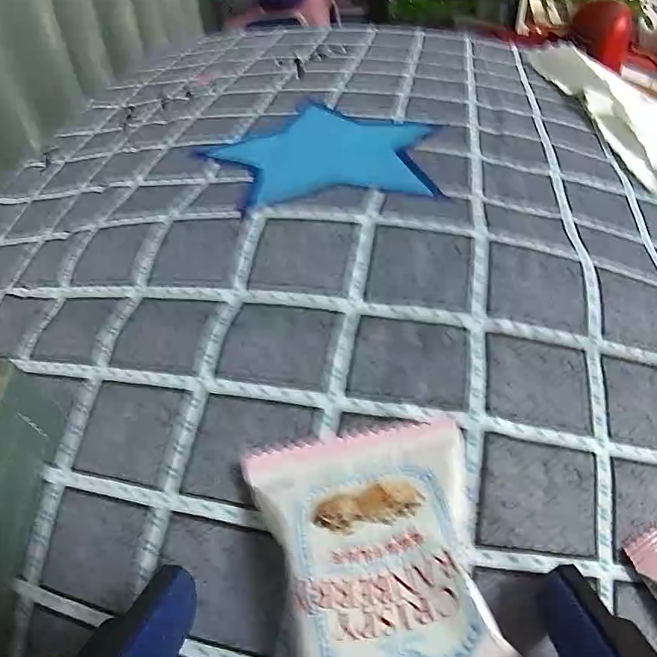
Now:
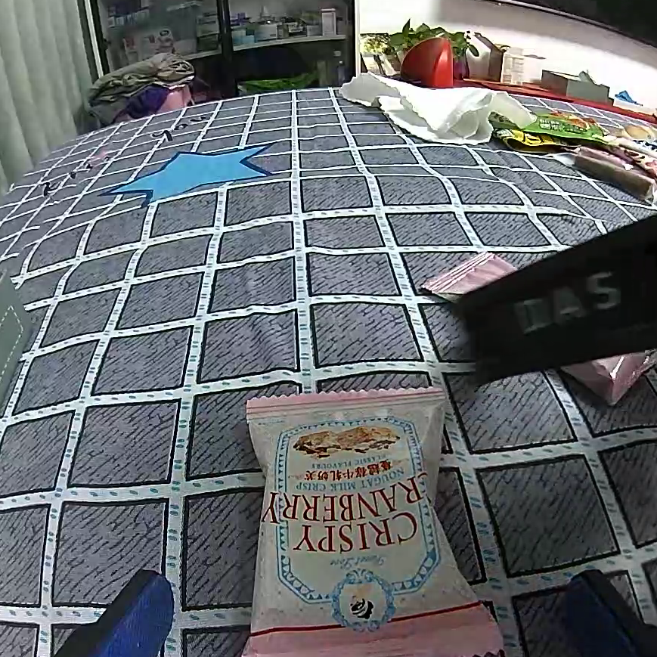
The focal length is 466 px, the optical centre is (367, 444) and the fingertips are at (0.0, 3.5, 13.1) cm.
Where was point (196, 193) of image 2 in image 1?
[325, 213]
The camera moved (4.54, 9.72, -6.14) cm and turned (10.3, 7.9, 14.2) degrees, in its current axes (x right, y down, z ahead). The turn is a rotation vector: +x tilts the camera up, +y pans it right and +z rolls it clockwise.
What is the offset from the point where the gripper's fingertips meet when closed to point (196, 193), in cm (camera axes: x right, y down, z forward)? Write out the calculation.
In image 1: (325, 213)
Lens distortion: too large to triangulate
Depth ≈ 22.9 cm
Right of the camera ≈ -9.9 cm
Down from the camera ≈ -14.5 cm
Offset = (right, down, depth) - fingertips = (-9.9, -14.5, 22.9) - (0.0, 3.5, 13.1) = (-9.9, -18.0, 9.8) cm
Between the fingers? no
